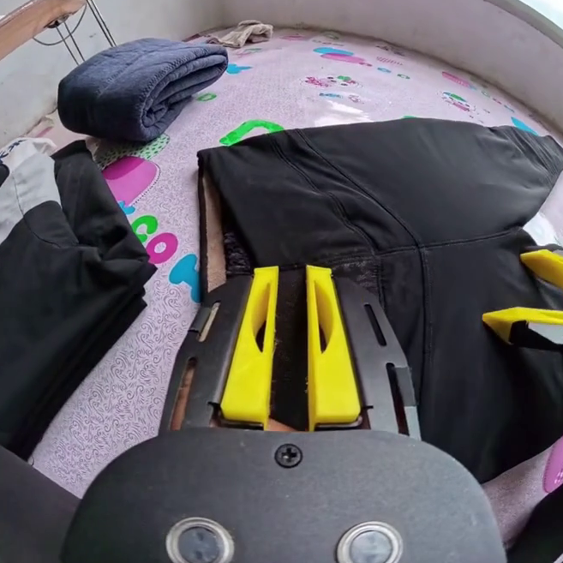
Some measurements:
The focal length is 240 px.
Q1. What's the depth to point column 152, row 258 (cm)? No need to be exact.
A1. 23

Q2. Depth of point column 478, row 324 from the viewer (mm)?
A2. 169

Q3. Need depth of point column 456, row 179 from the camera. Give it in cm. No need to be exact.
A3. 25

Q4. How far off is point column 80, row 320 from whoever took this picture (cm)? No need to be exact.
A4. 14

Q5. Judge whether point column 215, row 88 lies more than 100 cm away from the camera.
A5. no

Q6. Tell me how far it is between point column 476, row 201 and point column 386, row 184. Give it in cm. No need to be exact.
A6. 13

